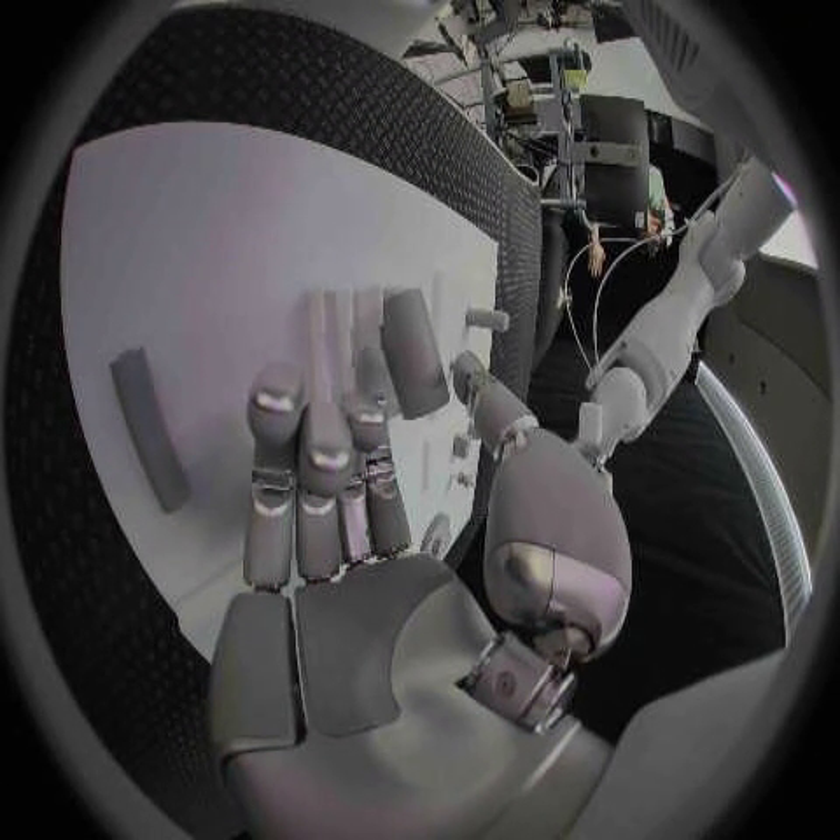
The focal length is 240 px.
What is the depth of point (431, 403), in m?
0.14
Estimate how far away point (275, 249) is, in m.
0.09
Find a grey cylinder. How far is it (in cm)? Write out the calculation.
Location: (410, 345)
Edge pixels: (387, 359), (436, 346)
Size in pixels = √((436 − 387)² + (359 − 346)²) = 51 px
True size ≈ 3.0 cm
Distance = focal length × true size / size in pixels = 240 × 3.0 / 51 = 14.1 cm
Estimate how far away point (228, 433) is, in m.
0.09
